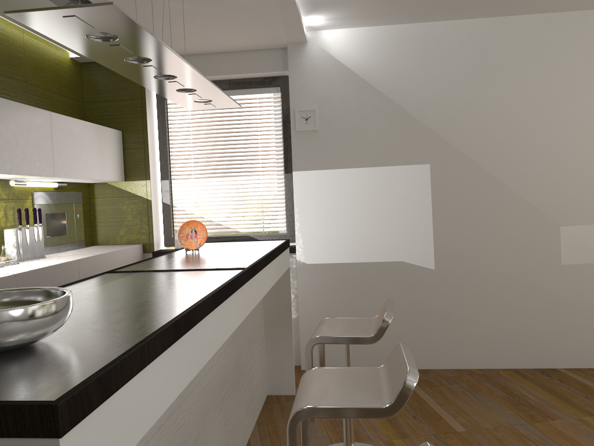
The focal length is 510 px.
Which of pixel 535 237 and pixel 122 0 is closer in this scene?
pixel 122 0

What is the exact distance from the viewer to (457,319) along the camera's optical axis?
13.5 ft

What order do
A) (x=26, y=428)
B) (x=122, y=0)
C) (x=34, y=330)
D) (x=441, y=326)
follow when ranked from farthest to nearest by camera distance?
(x=441, y=326) → (x=122, y=0) → (x=34, y=330) → (x=26, y=428)

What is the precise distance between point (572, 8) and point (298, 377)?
3503 millimetres

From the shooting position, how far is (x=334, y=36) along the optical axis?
410cm

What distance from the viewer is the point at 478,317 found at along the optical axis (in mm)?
4100

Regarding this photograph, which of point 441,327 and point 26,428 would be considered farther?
point 441,327

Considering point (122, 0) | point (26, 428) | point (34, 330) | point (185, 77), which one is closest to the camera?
point (26, 428)

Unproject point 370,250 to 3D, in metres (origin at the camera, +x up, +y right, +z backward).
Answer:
(-0.22, 0.60, -4.16)

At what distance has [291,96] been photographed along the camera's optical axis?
416 centimetres

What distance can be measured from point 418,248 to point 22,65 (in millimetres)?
3231

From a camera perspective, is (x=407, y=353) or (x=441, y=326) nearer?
(x=407, y=353)

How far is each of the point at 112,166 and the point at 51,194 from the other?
21.3 inches

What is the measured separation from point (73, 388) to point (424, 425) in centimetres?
276

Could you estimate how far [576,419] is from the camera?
3.16m

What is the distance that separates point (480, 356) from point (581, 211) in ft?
4.51

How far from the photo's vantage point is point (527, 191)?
401cm

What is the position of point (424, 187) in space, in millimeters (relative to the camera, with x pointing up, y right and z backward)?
(279, 1012, -4090)

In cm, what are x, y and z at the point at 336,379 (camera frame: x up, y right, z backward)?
(-59, 15, -194)

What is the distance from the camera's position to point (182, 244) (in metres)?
3.07

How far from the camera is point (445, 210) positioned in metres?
4.08

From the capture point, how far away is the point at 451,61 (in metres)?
4.02

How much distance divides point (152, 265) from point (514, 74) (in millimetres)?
3106
